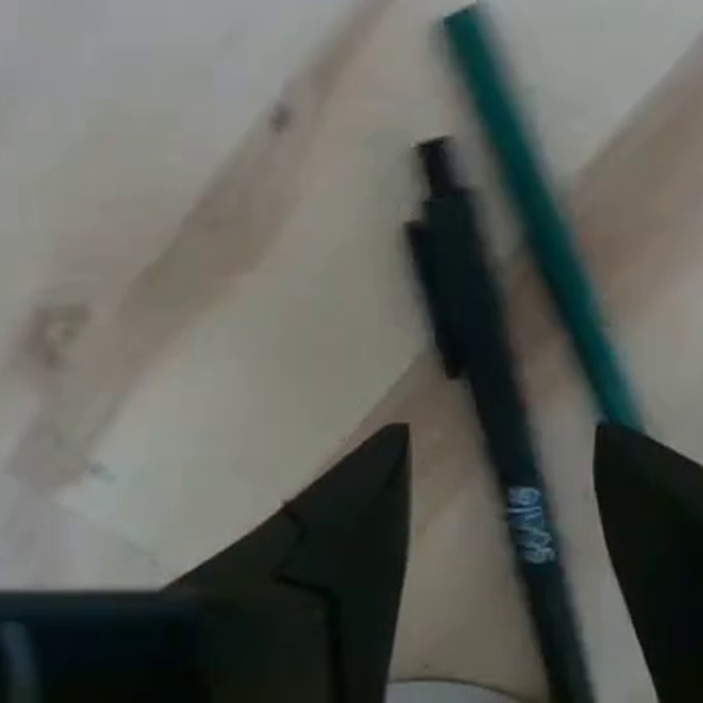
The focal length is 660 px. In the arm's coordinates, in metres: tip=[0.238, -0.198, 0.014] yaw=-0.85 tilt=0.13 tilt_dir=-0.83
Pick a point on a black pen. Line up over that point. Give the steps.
Black pen: pixel (509, 452)
Spot straight below the gripper: (484, 395)
Gap right in the picture ≈ 0.006 m
Gap up in the picture ≈ -0.013 m
Picture right, in the arm's axes = (cos(yaw), sin(yaw)) = (cos(-0.85), sin(-0.85)) = (0.660, -0.751)
Picture up, in the arm's axes = (-sin(yaw), cos(yaw)) = (0.751, 0.660)
Move = gap right * picture right + gap up * picture up = 0.006 * (0.660, -0.751) + (-0.013) * (0.751, 0.660) = (-0.006, -0.013) m
Goal = tip + move = (0.238, -0.198) + (-0.006, -0.013) = (0.232, -0.211) m
Distance to move = sqrt((-0.006)^2 + (-0.013)^2) = 0.014 m
Lined up before moving (within 0.02 m)? 0.014 < 0.02, so yes
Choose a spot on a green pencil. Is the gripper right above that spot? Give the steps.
Green pencil: pixel (536, 211)
Spot straight below the gripper: (484, 395)
Gap right in the picture ≈ 0.011 m
Gap up in the picture ≈ 0.035 m
Picture right, in the arm's axes = (cos(yaw), sin(yaw)) = (cos(-0.85), sin(-0.85)) = (0.660, -0.751)
Picture up, in the arm's axes = (-sin(yaw), cos(yaw)) = (0.751, 0.660)
Move = gap right * picture right + gap up * picture up = 0.011 * (0.660, -0.751) + 0.035 * (0.751, 0.660) = (0.034, 0.015) m
Goal = tip + move = (0.238, -0.198) + (0.034, 0.015) = (0.272, -0.183) m
Distance to move = sqrt(0.034^2 + 0.015^2) = 0.037 m
Lined up (within 0.02 m)? 0.037 >= 0.02, so no
